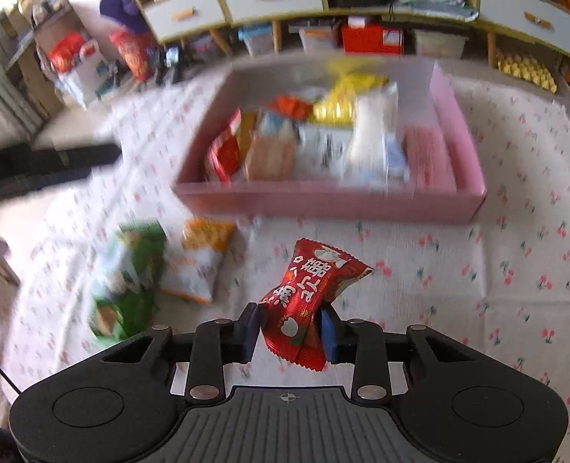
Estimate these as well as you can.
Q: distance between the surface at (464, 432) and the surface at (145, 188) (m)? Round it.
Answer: 0.35 m
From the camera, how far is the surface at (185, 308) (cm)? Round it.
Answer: 22 cm
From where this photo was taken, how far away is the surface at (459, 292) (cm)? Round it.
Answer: 18 cm
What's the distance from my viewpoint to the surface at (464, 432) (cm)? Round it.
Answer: 4 cm
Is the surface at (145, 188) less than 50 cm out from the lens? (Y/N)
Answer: Y
